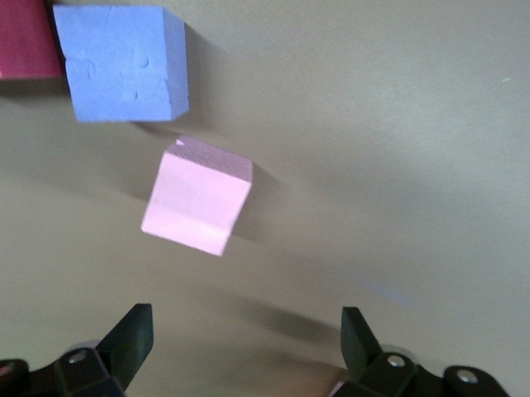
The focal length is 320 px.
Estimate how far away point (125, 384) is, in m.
0.127
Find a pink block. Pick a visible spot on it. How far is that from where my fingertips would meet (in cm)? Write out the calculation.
Where the fingertips would meet: pixel (247, 323), depth: about 16.4 cm
Pink block: pixel (197, 196), depth: about 21.6 cm
Forward = object depth - fingertip depth = 21.6 - 16.4 = 5.2 cm
Right of the fingertips: about -3.7 cm
Down from the fingertips: about -6.6 cm
Straight-line distance = sqrt(forward^2 + right^2 + down^2) = sqrt(5.2^2 + (-3.7)^2 + (-6.6)^2) = 9.2 cm
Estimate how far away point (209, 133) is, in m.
0.259
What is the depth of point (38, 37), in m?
0.213
